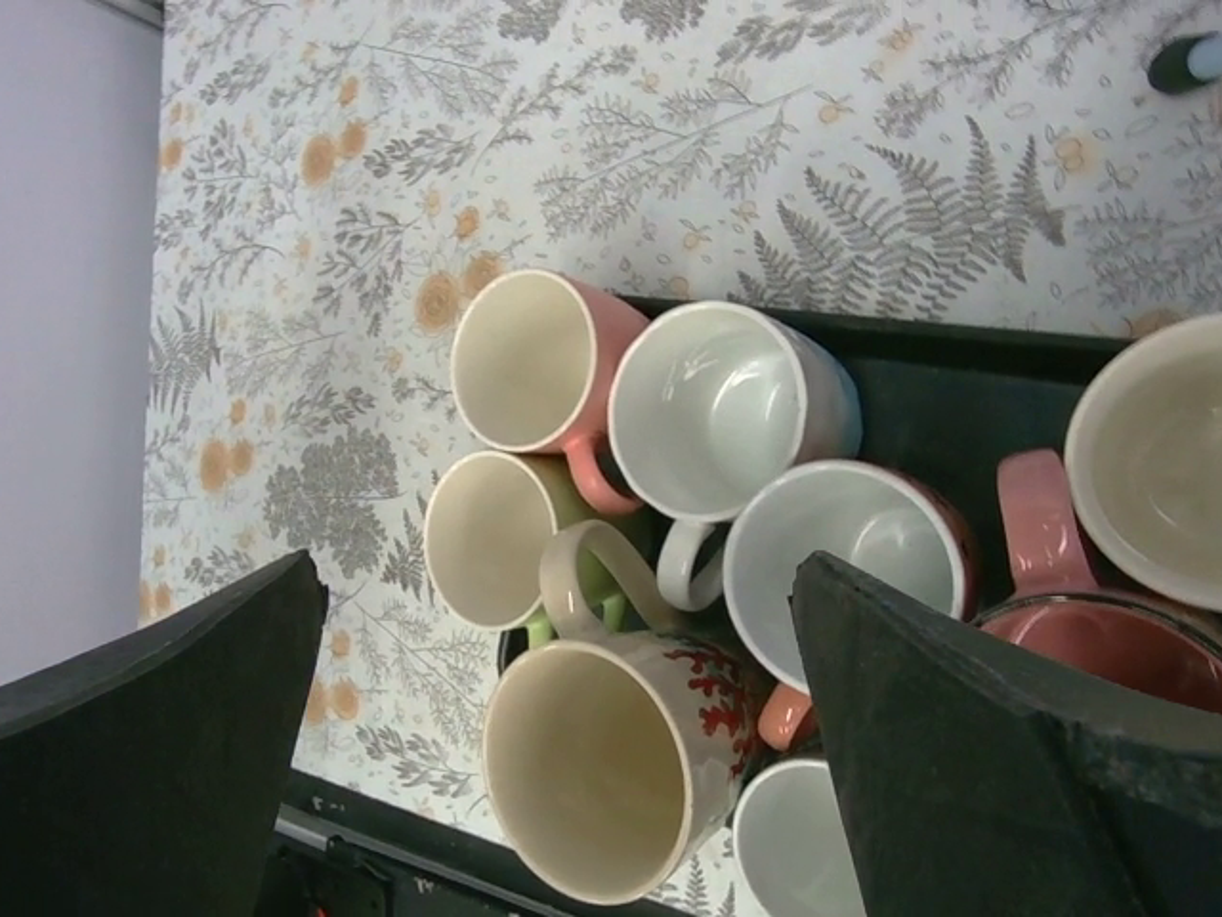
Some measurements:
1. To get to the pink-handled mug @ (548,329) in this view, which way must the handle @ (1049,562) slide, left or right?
left
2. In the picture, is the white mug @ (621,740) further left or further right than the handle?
left
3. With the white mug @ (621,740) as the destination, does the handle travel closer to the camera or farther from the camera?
farther
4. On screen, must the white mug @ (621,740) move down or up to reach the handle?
up
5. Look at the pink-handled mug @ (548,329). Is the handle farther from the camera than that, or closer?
closer
